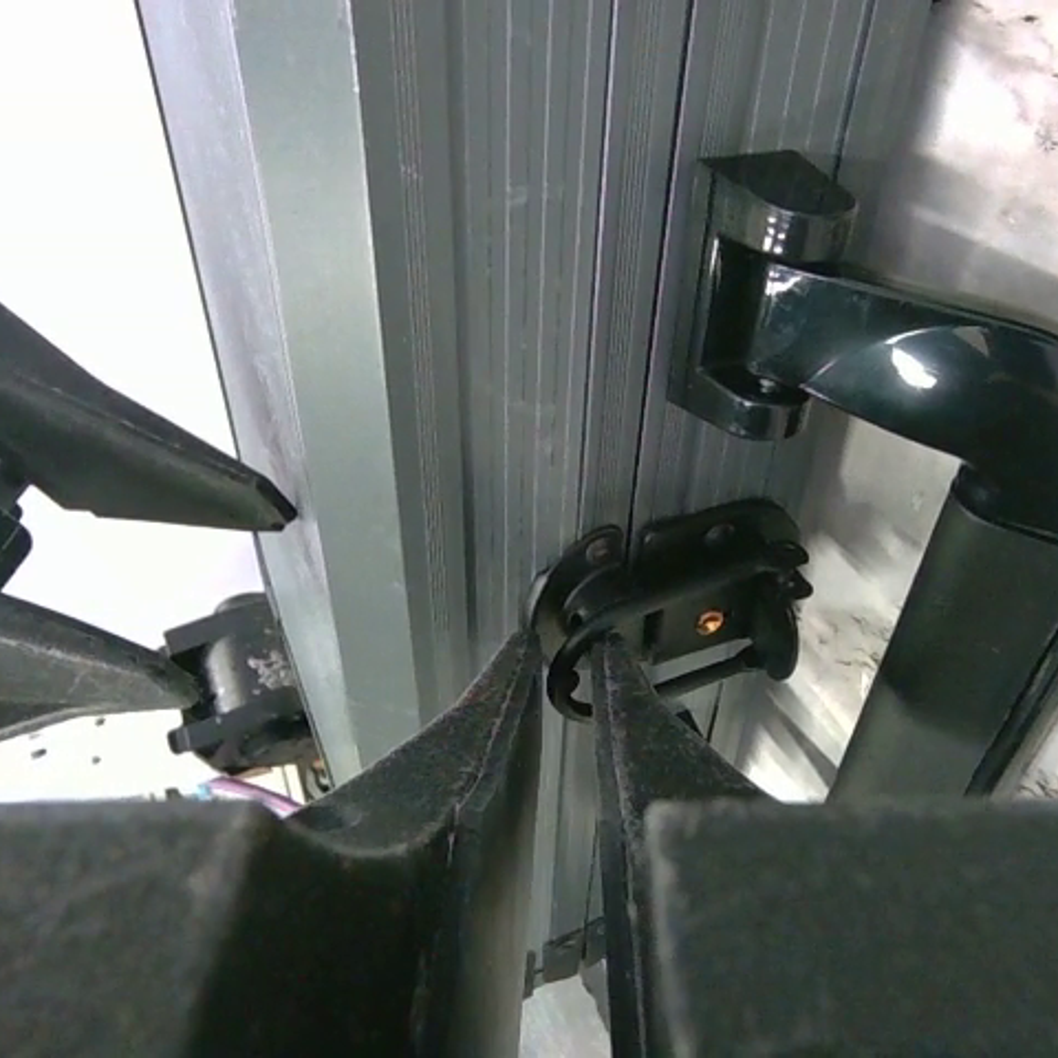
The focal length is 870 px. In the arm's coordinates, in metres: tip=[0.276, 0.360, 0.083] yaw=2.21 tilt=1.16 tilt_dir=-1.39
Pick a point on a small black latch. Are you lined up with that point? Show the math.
Small black latch: pixel (708, 578)
Where the gripper would land, going straight down: (693, 613)
Gap right in the image: about 0.003 m
Gap up in the image: about 0.009 m
Image right, in the arm's axes = (cos(yaw), sin(yaw)) = (cos(2.21), sin(2.21)) = (-0.597, 0.803)
Image up, in the arm's axes = (-sin(yaw), cos(yaw)) = (-0.803, -0.597)
Move = gap right * image right + gap up * image up = 0.003 * (-0.597, 0.803) + 0.009 * (-0.803, -0.597) = (-0.009, -0.003) m
Goal = tip + move = (0.276, 0.360) + (-0.009, -0.003) = (0.267, 0.357) m
Distance to move = sqrt((-0.009)^2 + (-0.003)^2) = 0.009 m
Lined up (within 0.02 m)? 0.009 < 0.02, so yes
